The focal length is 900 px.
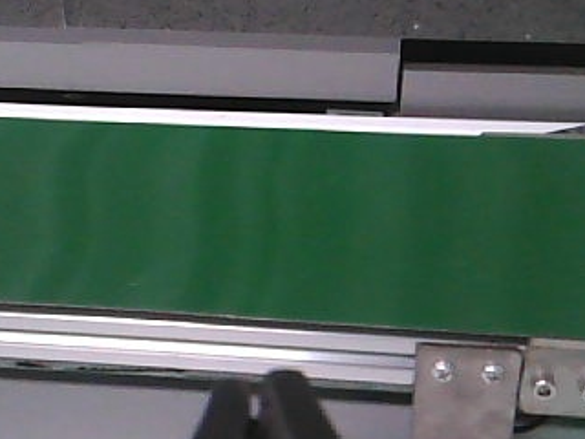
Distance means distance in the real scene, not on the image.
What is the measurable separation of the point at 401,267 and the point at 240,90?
316 millimetres

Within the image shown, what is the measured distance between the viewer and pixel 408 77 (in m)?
0.61

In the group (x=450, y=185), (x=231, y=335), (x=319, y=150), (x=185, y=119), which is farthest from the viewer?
(x=185, y=119)

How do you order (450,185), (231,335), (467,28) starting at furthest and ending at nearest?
(467,28), (450,185), (231,335)

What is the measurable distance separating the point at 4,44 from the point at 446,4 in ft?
0.97

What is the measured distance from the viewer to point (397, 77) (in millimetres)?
606

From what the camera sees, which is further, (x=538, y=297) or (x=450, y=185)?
(x=450, y=185)

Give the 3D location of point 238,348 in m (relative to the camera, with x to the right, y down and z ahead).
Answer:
(-0.018, 0.044, 0.304)

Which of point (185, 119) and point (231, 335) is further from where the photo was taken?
point (185, 119)

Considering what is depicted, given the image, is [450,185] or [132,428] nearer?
[132,428]

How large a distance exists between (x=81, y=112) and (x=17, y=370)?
0.868ft

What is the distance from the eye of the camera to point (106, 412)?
365mm

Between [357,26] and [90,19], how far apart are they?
174 mm

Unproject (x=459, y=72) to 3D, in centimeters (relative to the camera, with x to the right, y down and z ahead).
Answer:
(11.1, -9.8, 60.1)

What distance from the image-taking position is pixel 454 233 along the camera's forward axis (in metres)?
0.35

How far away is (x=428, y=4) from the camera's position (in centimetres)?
56.0

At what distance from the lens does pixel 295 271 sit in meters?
0.33

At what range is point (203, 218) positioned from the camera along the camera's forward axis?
359mm

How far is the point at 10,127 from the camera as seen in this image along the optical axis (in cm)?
42.7

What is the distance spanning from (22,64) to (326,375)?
39.8cm

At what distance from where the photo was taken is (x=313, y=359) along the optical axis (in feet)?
1.00

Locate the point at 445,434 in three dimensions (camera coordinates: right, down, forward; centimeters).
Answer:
(5.2, 7.4, 31.4)

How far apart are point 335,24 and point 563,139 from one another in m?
0.20
